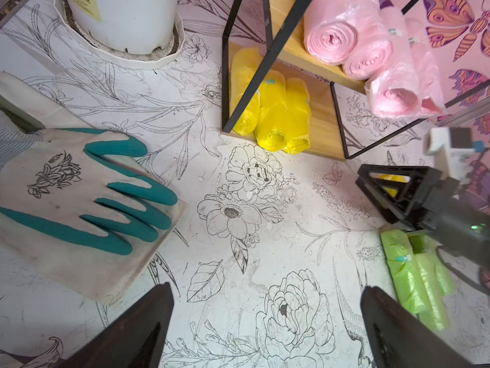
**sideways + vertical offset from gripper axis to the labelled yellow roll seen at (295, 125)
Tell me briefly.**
It needs 4.6 centimeters right and 0.6 centimeters up.

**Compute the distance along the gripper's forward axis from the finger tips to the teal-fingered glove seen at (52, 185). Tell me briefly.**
Around 12.1 centimeters to go.

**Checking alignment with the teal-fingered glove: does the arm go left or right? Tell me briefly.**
Looks like left.

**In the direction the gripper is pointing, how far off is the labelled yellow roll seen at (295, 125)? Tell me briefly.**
29.5 centimeters forward.

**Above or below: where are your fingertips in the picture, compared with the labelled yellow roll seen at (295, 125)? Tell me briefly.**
The fingertips appear below the labelled yellow roll seen at (295, 125) in the picture.

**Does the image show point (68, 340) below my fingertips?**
Yes.

